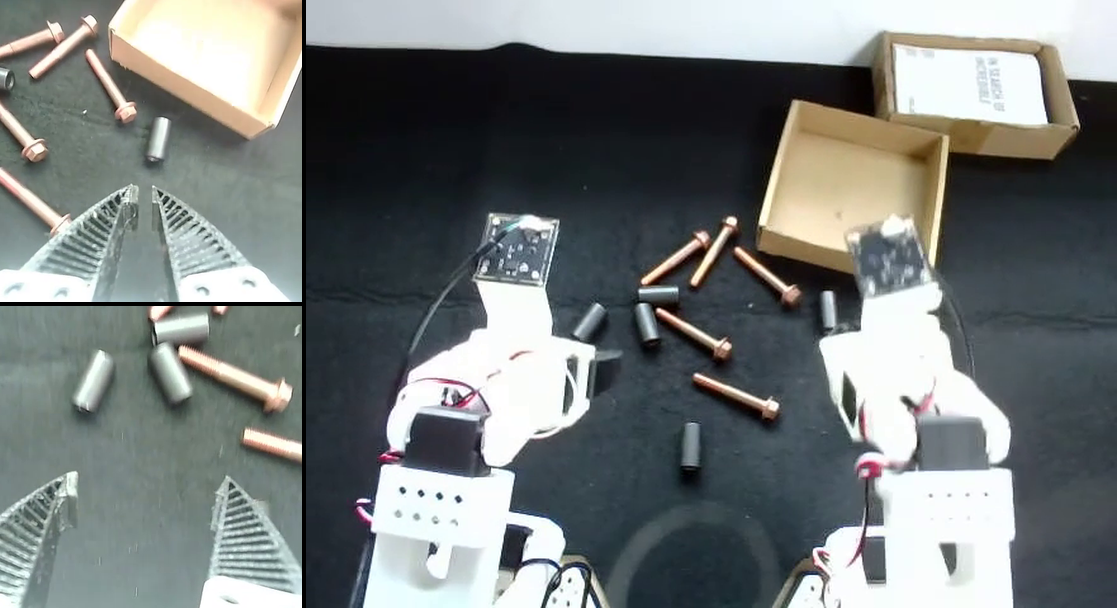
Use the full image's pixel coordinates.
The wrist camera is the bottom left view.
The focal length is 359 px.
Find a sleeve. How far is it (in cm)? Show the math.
Pixel: (93, 379)
Edge pixels: (81, 376), (107, 388)
Size in pixels = sqrt((107 - 81)^2 + (388 - 376)^2) = 29 px
Actual size: about 1.7 cm
Distance = focal length * actual size / size in pixels = 359 * 1.7 / 29 = 21.0 cm
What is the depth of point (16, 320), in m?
0.23
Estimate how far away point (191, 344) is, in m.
0.22
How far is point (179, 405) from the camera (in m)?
0.22
